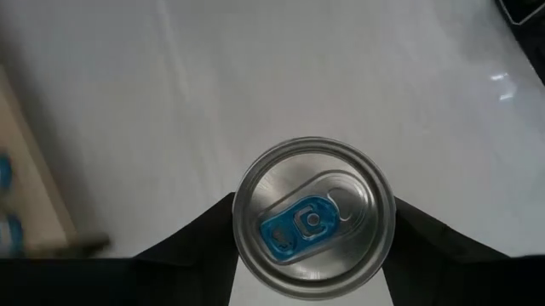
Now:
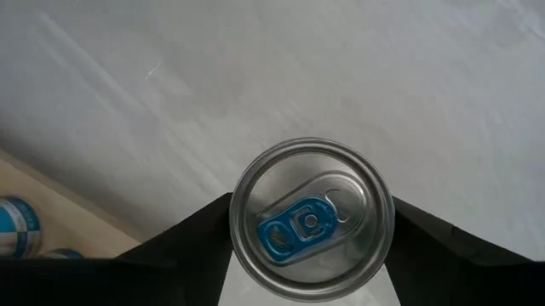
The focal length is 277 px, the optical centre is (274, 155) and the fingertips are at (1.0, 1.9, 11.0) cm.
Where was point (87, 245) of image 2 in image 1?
[30, 216]
